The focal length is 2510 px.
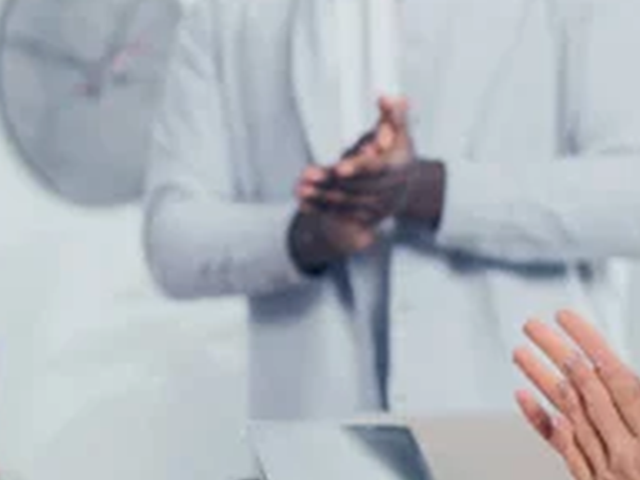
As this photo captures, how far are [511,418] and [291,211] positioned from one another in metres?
1.58

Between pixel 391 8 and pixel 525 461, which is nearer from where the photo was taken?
pixel 525 461

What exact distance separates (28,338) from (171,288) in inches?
12.3

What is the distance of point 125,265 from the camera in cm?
400

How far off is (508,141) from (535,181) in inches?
3.6

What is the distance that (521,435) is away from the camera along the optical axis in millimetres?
1911

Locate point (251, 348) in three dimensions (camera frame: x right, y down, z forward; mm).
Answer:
(-100, 159, 3674)

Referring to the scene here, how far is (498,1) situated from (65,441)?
99 cm

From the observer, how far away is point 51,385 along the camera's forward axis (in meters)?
3.90

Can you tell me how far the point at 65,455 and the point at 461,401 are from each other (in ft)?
2.39

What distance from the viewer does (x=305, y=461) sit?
171cm

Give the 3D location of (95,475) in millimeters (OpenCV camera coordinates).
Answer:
(-352, 368, 3930)

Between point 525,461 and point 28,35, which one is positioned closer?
point 525,461

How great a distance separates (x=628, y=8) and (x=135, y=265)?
96 cm

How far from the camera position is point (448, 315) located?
3.49m

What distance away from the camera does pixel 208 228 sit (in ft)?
11.8

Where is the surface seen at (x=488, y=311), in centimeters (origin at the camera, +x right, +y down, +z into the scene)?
(23, 10, 350)

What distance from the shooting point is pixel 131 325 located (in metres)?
3.99

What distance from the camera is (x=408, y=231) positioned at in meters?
3.47

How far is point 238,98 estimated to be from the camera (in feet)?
11.9

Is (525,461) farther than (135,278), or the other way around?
(135,278)
